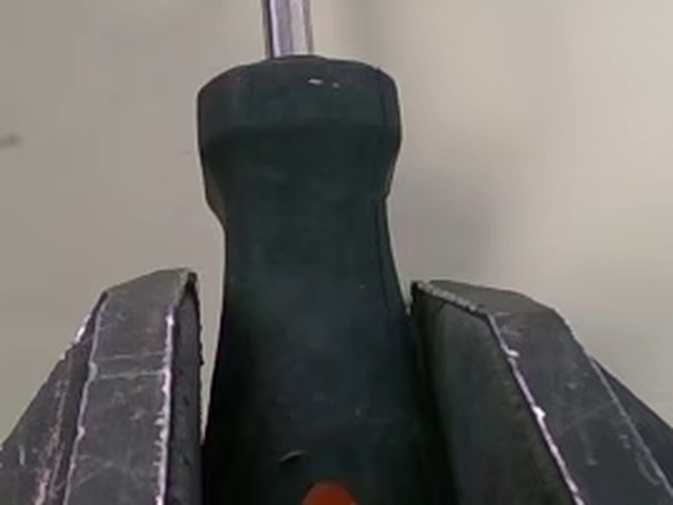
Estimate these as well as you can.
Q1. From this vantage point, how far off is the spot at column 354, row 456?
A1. I'd say 0.079 meters.

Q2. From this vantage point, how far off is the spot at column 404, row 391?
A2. I'd say 0.085 meters.

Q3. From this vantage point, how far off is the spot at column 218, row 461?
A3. I'd say 0.082 meters.

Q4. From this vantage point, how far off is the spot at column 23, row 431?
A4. I'd say 0.067 meters.

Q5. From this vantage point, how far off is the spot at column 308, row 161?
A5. I'd say 0.094 meters.

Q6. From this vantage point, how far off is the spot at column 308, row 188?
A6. I'd say 0.093 meters.

